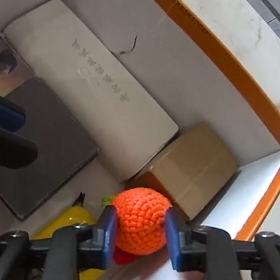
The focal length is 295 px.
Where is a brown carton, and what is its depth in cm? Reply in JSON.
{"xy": [195, 170], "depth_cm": 19.2}
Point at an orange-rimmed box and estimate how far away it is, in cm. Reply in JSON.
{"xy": [269, 103], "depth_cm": 16.2}
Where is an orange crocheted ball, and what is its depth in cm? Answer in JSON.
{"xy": [142, 224], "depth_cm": 14.0}
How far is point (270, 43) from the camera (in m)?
0.383
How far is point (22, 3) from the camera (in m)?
0.201
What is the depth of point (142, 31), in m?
0.195
